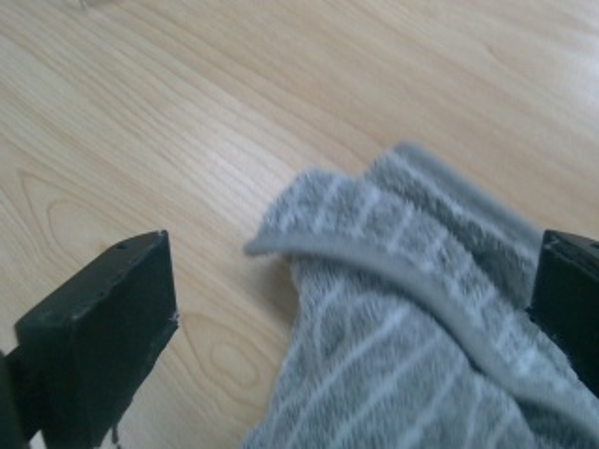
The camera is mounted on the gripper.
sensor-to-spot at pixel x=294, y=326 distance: 17.9 cm
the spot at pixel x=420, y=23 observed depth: 25.3 cm
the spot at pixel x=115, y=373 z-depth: 7.1 cm
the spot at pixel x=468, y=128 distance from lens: 21.8 cm
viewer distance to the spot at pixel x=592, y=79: 22.5 cm
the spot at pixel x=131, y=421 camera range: 17.1 cm
